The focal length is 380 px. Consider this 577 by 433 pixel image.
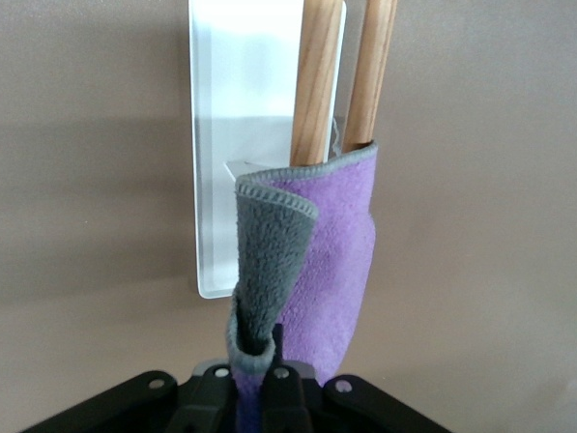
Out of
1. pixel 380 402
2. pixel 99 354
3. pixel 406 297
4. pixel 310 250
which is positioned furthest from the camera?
pixel 406 297

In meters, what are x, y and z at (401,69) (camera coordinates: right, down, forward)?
(0.091, -0.118, 0.300)

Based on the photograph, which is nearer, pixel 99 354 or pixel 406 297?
pixel 99 354

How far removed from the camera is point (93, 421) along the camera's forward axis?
0.095 metres

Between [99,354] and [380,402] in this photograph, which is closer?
[380,402]

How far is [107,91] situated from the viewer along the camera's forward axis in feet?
0.788

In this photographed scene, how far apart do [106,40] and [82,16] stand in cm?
1.7

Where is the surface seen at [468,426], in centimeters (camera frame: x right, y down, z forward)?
(30.2, 35.3, 62.6)

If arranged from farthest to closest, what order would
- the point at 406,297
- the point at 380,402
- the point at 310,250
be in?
1. the point at 406,297
2. the point at 310,250
3. the point at 380,402

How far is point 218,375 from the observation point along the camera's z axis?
118mm

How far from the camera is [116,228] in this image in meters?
0.282

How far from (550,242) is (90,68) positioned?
523 millimetres

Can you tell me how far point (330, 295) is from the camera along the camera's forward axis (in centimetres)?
19.0

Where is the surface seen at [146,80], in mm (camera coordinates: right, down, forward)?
(-94, -90, 245)

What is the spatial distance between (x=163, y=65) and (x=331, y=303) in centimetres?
18.5

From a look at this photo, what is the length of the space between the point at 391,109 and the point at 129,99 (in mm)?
204

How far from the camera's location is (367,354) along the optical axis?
0.450 metres

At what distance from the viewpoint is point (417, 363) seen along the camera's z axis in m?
0.492

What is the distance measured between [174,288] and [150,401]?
0.745 feet

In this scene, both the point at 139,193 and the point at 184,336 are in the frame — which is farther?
the point at 184,336

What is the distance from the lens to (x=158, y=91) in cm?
25.0

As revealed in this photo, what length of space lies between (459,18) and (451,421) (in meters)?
0.588

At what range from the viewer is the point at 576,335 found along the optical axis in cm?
60.0
